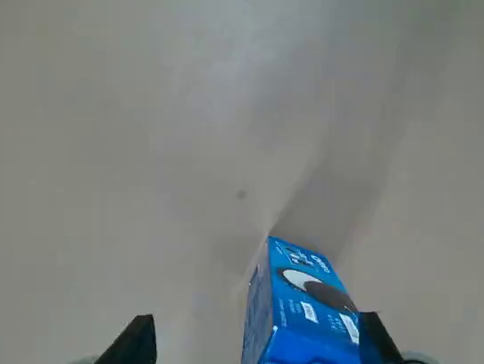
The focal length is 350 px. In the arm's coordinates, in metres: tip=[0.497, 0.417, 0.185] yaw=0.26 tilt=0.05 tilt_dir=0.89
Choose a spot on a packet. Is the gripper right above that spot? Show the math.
Packet: at (304, 332)
Going straight down, the gripper lands at: (262, 236)
Error right in the picture ≈ 0.020 m
Error up in the picture ≈ -0.010 m
Picture right, in the arm's axes = (cos(yaw), sin(yaw)) = (cos(0.26), sin(0.26)) = (0.966, 0.257)
Picture up, in the arm's axes = (-sin(yaw), cos(yaw)) = (-0.257, 0.966)
Move = error right × picture right + error up × picture up = 0.020 × (0.966, 0.257) + (-0.010) × (-0.257, 0.966) = (0.022, -0.005) m
Target = tip + move = (0.497, 0.417) + (0.022, -0.005) = (0.519, 0.412) m
Length of the move = √(0.022² + (-0.005)²) = 0.023 m
Lined up (within 0.02 m)? 0.023 ≥ 0.02, so no
